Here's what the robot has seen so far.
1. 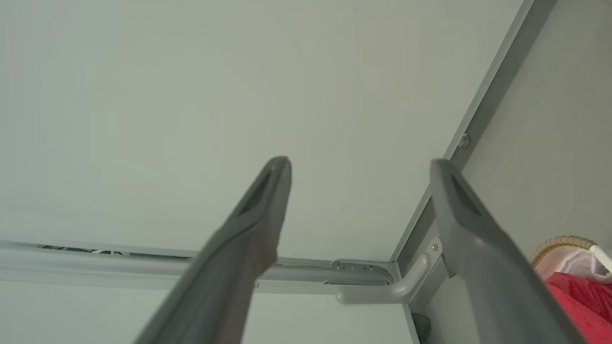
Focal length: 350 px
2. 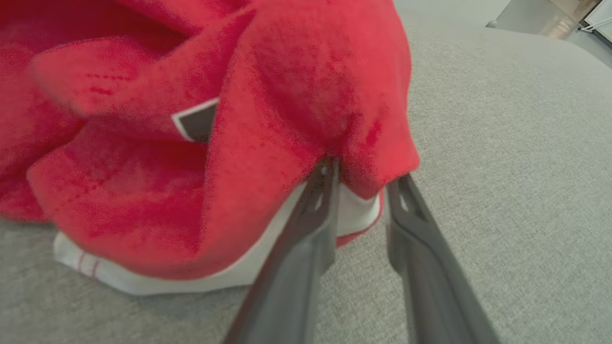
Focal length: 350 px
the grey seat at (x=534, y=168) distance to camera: 24.7 centimeters
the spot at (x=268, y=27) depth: 8.3 centimeters
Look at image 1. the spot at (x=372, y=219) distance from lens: 86.5 centimeters
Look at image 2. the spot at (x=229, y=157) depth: 9.0 centimeters
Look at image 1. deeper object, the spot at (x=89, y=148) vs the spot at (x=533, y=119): The spot at (x=89, y=148)
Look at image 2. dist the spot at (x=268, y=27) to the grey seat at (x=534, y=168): 24.6 centimeters
